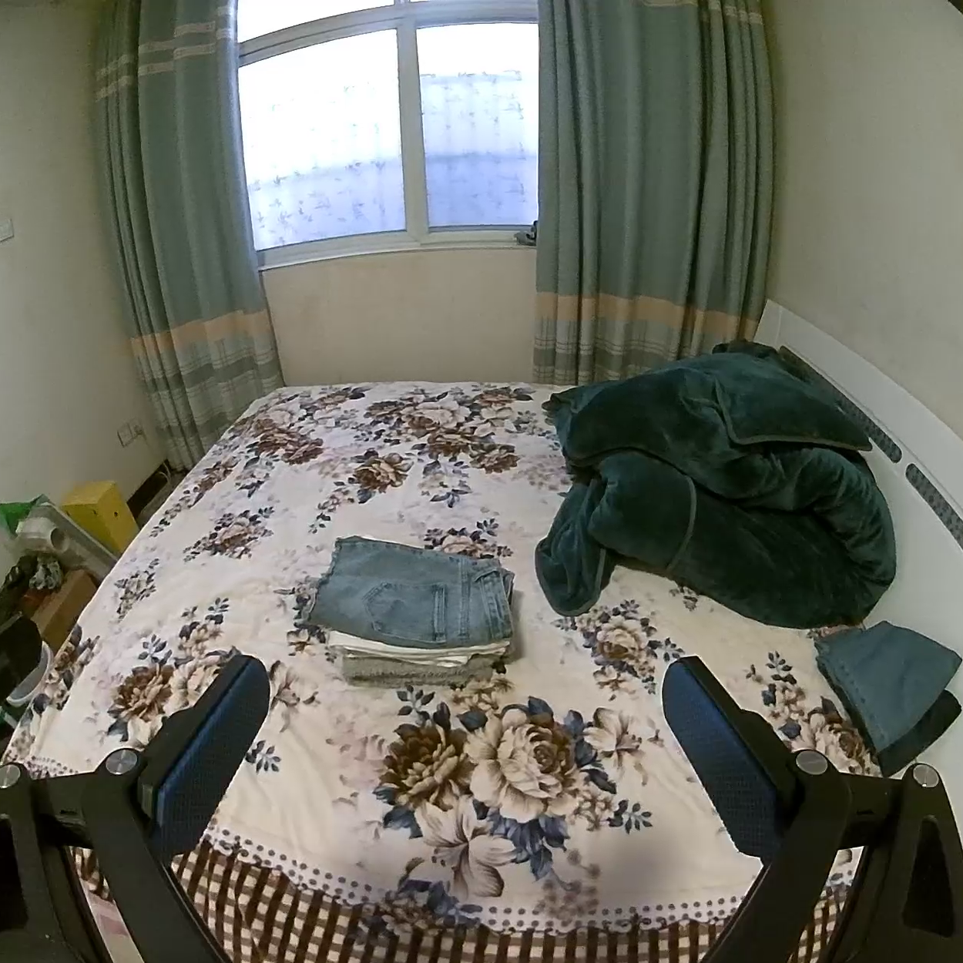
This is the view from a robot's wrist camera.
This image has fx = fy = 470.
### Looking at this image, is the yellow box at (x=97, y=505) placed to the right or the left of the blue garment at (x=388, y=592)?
left

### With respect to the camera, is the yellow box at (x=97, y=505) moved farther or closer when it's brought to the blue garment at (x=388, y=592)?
closer

